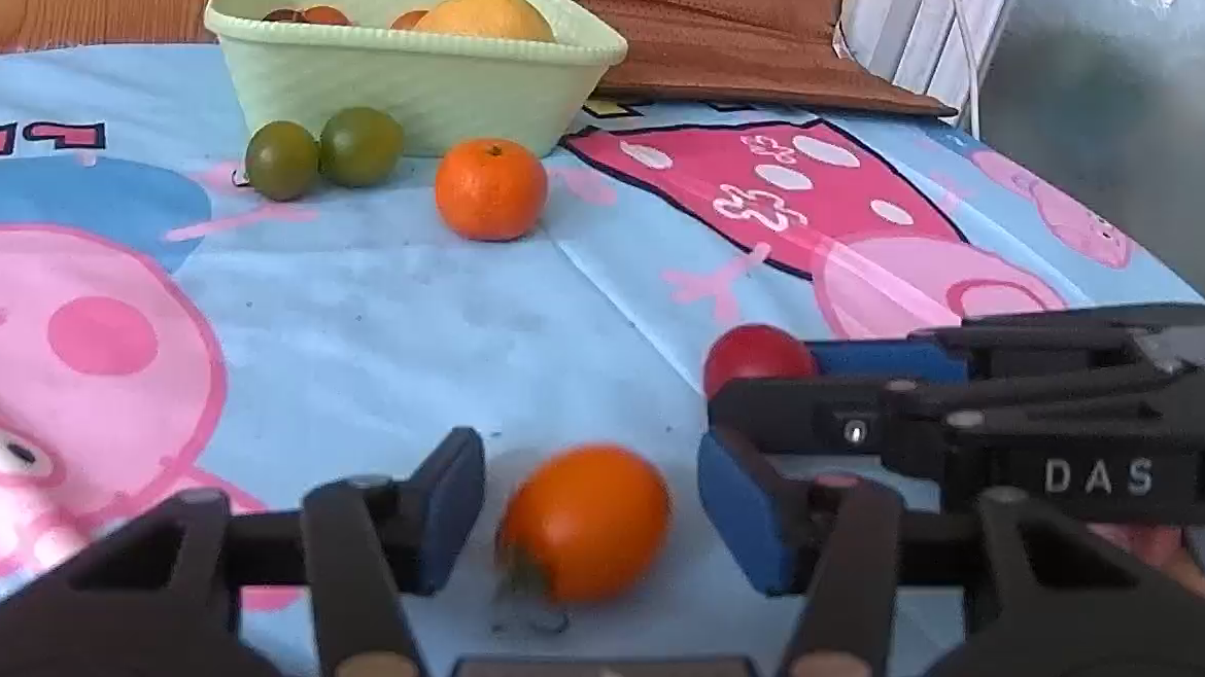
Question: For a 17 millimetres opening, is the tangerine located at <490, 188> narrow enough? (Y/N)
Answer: N

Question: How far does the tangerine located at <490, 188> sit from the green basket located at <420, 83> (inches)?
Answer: 2.5 inches

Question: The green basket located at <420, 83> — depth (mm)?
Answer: 281 millimetres

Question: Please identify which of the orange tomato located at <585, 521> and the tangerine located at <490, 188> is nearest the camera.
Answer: the orange tomato

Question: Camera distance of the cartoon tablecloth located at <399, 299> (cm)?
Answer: 22.1 centimetres

